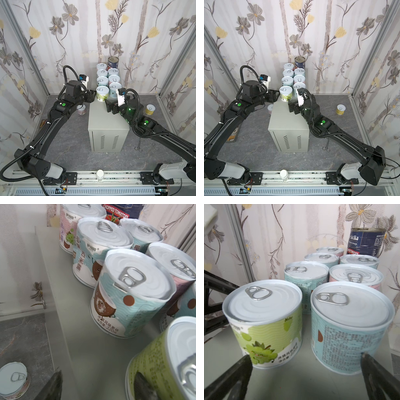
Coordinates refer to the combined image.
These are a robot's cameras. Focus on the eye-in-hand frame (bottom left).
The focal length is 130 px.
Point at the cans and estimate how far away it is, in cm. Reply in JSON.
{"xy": [134, 293], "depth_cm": 10.1}
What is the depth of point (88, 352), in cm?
12.7
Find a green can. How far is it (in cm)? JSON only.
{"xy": [189, 379], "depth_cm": 7.2}
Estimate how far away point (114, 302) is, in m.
0.117
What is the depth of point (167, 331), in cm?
9.0
